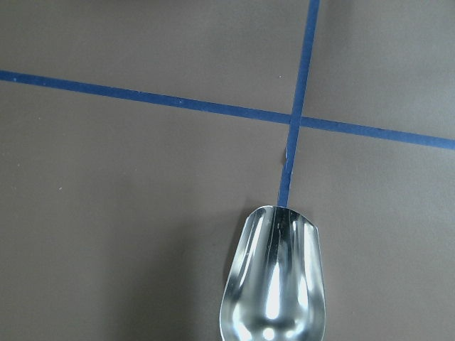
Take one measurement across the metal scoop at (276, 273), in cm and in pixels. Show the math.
True size ≈ 8.9 cm
Endpoints: (229, 273), (321, 273)
Size in pixels = 321 − 229 = 92 px
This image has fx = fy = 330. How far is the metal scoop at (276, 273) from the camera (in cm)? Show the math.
Depth = focal length × true size / size in pixels = 330 × 8.9 / 92 = 31.9 cm
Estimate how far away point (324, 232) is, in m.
0.335
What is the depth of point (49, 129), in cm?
33.3
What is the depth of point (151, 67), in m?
0.332
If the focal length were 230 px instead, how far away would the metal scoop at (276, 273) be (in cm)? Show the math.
Depth = focal length × true size / size in pixels = 230 × 8.9 / 92 = 22.2 cm
